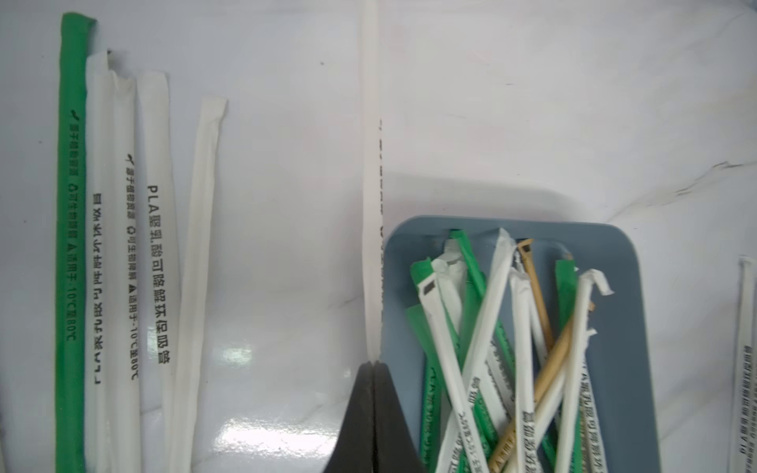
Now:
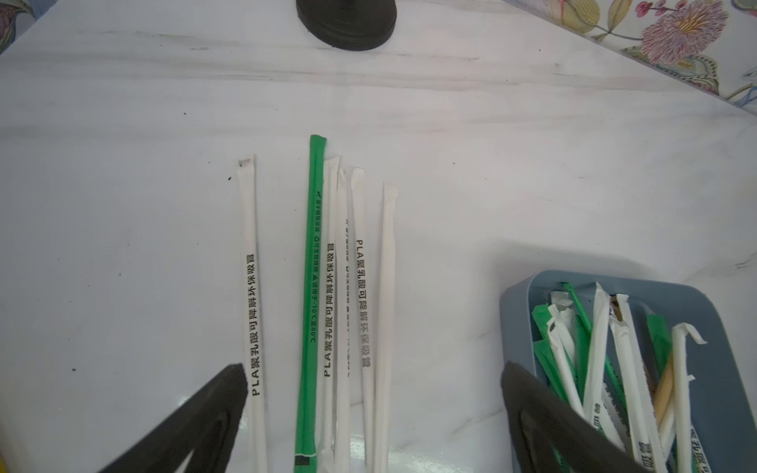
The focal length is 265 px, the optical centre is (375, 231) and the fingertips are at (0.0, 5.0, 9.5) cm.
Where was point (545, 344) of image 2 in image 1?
[419, 310]
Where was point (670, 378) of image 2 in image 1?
[568, 335]
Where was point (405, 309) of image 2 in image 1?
[229, 280]
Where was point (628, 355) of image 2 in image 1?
[524, 314]
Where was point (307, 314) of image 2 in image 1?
[61, 302]
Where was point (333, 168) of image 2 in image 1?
[98, 71]
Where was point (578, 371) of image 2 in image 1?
[461, 338]
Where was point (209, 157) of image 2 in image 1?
out of view
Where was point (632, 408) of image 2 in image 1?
[520, 373]
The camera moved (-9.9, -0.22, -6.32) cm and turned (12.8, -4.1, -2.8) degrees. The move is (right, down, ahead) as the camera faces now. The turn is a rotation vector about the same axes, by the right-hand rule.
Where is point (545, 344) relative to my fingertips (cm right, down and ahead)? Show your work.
Match in image 1: (419, 310)
Lens distortion: small
Corrected for the turn = (419, 310) rotated by (-12.8, 4.1, 2.8) degrees = (438, 385)
Shift in x = 438 - 545 = -107 px
Pixels from centre = 438 - 375 = 63 px
Depth = (focal length * move right - pixels from centre * move ahead) / shift = (265 * (-9.9) - 63 * (-6.32)) / (-107) = (-2623.5 - (-398.16)) / (-107) = -2225.34 / (-107) = 20.8 cm
Right of the camera ~ 13.4 cm
Down from the camera ~ 8.2 cm
Offset = (right, down, depth) - fingertips = (13.4, 8.2, 20.8) - (0.0, 5.0, 9.5) = (13.4, 3.2, 11.3) cm
Would closing now pinch that exact spot? no
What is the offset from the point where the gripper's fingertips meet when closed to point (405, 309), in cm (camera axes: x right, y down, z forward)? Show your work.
Match in image 1: (229, 280)
Lens distortion: small
Corrected for the turn = (229, 280) rotated by (-12.8, 4.1, 2.8) degrees = (241, 335)
Shift in x = 241 - 405 = -164 px
Pixels from centre = 241 - 375 = -134 px
Depth = (focal length * move right - pixels from centre * move ahead) / shift = (265 * (-9.9) - (-134) * (-6.32)) / (-164) = (-2623.5 - 846.88) / (-164) = -3470.38 / (-164) = 21.2 cm
Right of the camera ~ 2.4 cm
Down from the camera ~ 5.8 cm
Offset = (right, down, depth) - fingertips = (2.4, 5.8, 21.2) - (0.0, 5.0, 9.5) = (2.4, 0.8, 11.7) cm
Would closing now pinch that exact spot? no
